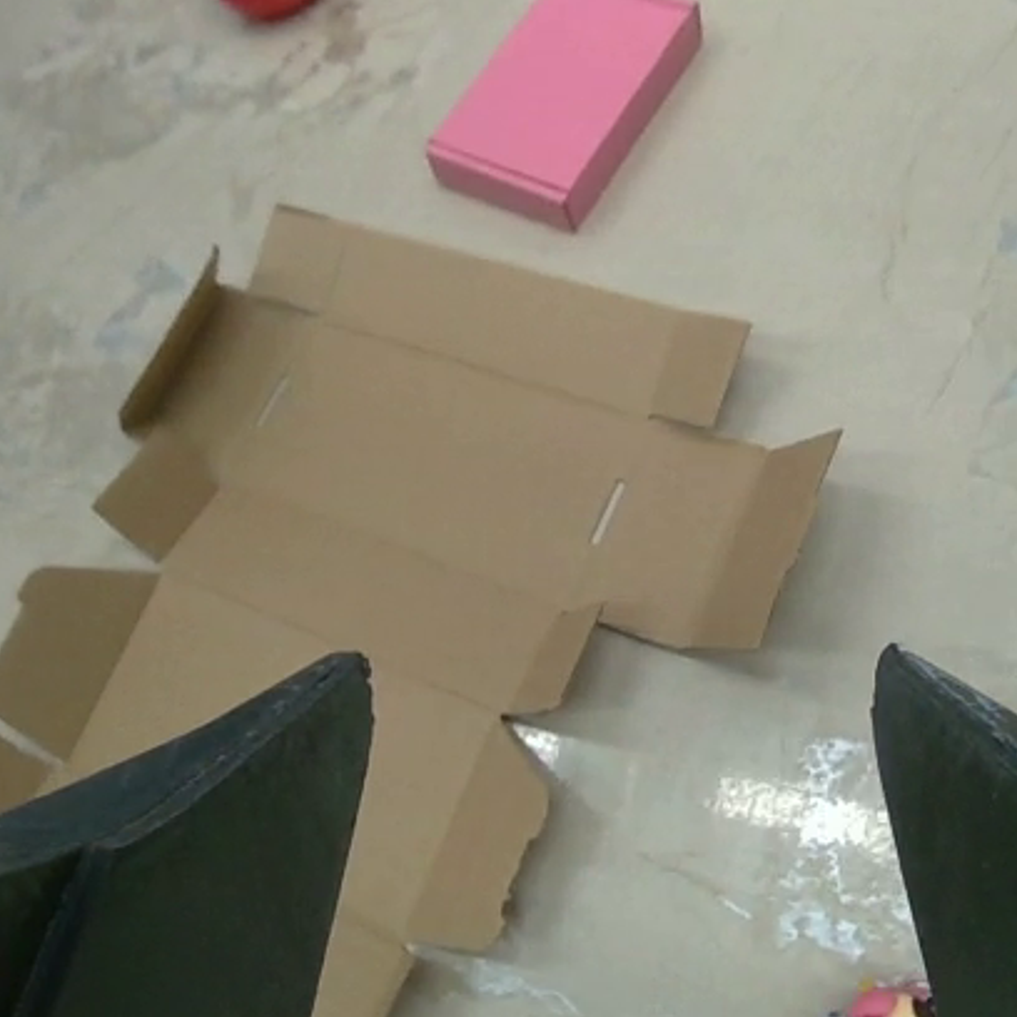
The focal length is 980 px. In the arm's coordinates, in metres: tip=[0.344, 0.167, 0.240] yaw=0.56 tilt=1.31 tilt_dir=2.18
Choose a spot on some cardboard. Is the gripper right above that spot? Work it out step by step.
Cardboard: pixel (422, 457)
Spot straight below the gripper: (743, 858)
Error right in the picture ≈ -0.132 m
Error up in the picture ≈ 0.172 m
Picture right, in the arm's axes = (cos(yaw), sin(yaw)) = (cos(0.56), sin(0.56)) = (0.847, 0.531)
Picture up, in the arm's axes = (-sin(yaw), cos(yaw)) = (-0.531, 0.847)
Move = error right × picture right + error up × picture up = -0.132 × (0.847, 0.531) + 0.172 × (-0.531, 0.847) = (-0.203, 0.076) m
Target = tip + move = (0.344, 0.167) + (-0.203, 0.076) = (0.141, 0.243) m
Length of the move = √((-0.203)² + 0.076²) = 0.217 m
Lined up (within 0.02 m)? 0.217 ≥ 0.02, so no
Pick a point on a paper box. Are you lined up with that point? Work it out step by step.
Paper box: pixel (534, 140)
Spot straight below the gripper: (743, 858)
Error right in the picture ≈ -0.077 m
Error up in the picture ≈ 0.316 m
Picture right, in the arm's axes = (cos(yaw), sin(yaw)) = (cos(0.56), sin(0.56)) = (0.847, 0.531)
Picture up, in the arm's axes = (-sin(yaw), cos(yaw)) = (-0.531, 0.847)
Move = error right × picture right + error up × picture up = -0.077 × (0.847, 0.531) + 0.316 × (-0.531, 0.847) = (-0.233, 0.227) m
Target = tip + move = (0.344, 0.167) + (-0.233, 0.227) = (0.111, 0.394) m
Length of the move = √((-0.233)² + 0.227²) = 0.325 m
Lined up (within 0.02 m)? 0.325 ≥ 0.02, so no
